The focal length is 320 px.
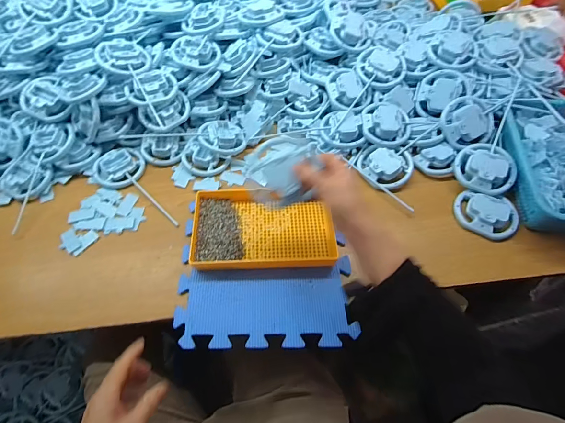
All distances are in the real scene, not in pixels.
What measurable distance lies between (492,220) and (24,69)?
976mm

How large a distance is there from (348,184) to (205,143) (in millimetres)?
356

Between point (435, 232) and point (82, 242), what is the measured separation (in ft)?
2.157

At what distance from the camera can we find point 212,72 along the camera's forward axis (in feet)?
2.271

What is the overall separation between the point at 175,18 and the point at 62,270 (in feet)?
1.974

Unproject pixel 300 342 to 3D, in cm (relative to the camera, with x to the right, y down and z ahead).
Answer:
(2.6, 20.0, 49.0)

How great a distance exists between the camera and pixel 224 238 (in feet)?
1.811

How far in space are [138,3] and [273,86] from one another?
384 millimetres

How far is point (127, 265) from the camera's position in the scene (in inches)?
21.93

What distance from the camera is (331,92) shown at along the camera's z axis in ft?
2.305

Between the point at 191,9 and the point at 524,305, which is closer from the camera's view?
the point at 191,9

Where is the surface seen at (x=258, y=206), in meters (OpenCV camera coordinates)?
(-0.047, -0.009, 0.607)

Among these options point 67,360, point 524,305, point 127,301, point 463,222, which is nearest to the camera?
point 127,301

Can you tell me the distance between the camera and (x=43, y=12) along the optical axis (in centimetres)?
65.4

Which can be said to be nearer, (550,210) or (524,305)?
(550,210)

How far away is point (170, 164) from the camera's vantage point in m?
0.684

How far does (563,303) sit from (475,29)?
0.762m

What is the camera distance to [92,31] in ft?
2.195

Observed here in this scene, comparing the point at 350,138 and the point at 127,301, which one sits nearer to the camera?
the point at 127,301

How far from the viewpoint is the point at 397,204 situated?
627mm

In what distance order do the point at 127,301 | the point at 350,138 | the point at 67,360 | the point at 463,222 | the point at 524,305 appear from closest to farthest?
the point at 127,301 → the point at 463,222 → the point at 350,138 → the point at 67,360 → the point at 524,305

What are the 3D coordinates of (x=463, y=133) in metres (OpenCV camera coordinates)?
(0.358, -0.156, 0.665)

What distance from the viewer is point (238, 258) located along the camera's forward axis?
1.770 ft
